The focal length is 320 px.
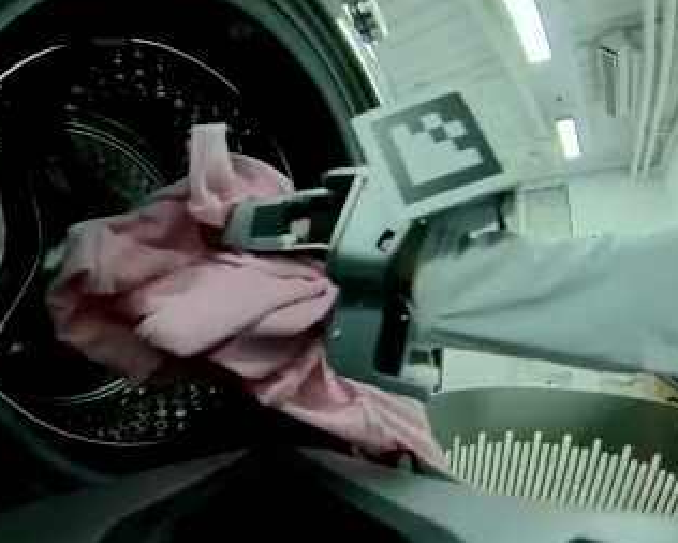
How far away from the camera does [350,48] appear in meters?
0.302

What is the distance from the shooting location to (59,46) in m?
0.141

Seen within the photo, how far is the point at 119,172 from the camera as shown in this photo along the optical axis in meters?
0.491

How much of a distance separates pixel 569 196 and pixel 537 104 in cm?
217.1

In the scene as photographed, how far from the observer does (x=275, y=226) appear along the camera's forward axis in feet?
0.601

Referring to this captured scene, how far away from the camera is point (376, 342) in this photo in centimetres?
16.9

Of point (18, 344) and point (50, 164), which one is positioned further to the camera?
point (50, 164)

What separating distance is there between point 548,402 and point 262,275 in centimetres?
41.9

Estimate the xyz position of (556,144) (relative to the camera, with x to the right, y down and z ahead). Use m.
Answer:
(2.914, -1.659, 3.919)

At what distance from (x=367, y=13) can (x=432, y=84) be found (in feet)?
10.878

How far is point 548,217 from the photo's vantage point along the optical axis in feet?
15.954

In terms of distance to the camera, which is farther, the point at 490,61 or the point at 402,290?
the point at 490,61

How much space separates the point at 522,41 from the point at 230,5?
2.731 meters

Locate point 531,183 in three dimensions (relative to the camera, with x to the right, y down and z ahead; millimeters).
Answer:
(3184, -1442, 5082)

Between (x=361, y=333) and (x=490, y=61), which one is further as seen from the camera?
(x=490, y=61)

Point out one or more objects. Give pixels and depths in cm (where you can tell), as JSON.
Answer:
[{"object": "drum", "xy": [54, 170], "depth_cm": 39.2}, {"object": "pink garment", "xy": [192, 310]}]

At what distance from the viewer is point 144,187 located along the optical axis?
537 millimetres

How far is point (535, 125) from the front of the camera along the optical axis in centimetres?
358.8
